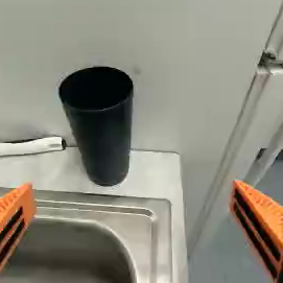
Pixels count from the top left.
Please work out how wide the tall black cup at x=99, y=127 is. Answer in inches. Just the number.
2.9
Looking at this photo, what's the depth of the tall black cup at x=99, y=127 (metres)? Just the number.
0.291
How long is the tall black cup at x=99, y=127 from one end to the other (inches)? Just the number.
7.0
